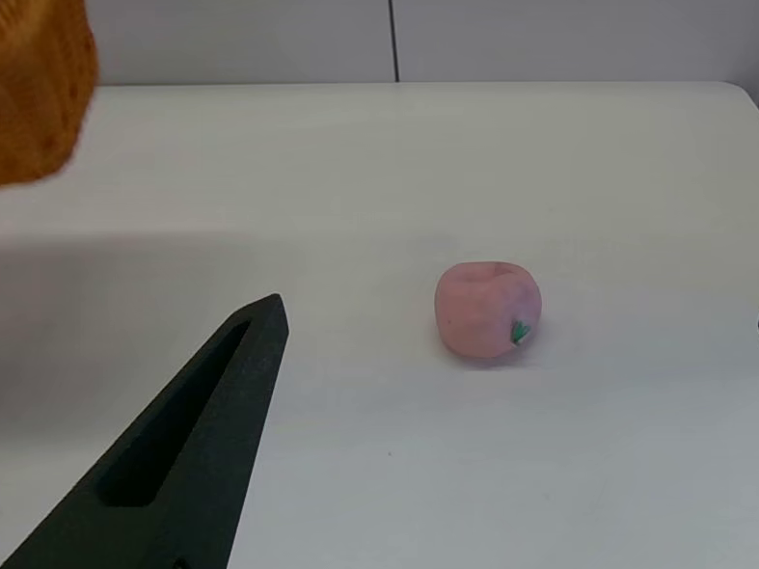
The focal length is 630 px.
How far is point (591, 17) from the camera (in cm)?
62.7
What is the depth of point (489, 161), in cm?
56.3
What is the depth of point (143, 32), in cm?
65.2
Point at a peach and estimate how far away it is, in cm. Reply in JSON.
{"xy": [488, 309], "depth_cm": 36.0}
